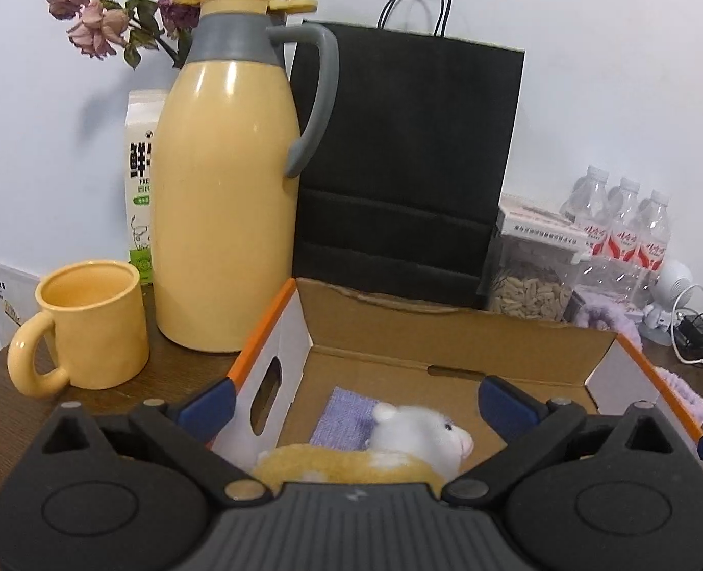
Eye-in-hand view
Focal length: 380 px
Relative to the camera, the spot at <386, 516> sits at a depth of 5 centimetres.
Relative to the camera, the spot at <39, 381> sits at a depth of 20 centimetres.
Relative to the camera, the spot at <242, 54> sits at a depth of 25 centimetres.
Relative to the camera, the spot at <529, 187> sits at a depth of 49 centimetres.
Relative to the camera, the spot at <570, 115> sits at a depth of 43 centimetres.
